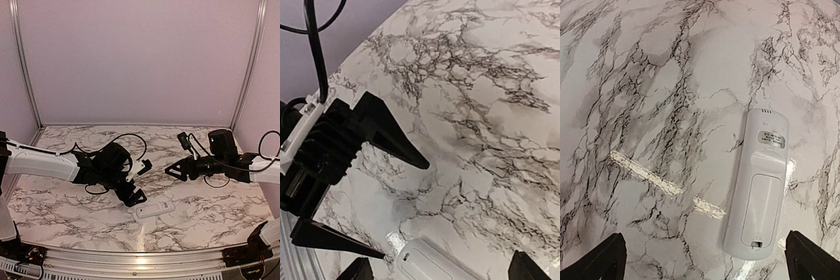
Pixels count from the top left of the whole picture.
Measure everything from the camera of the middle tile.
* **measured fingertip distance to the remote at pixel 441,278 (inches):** 6.1
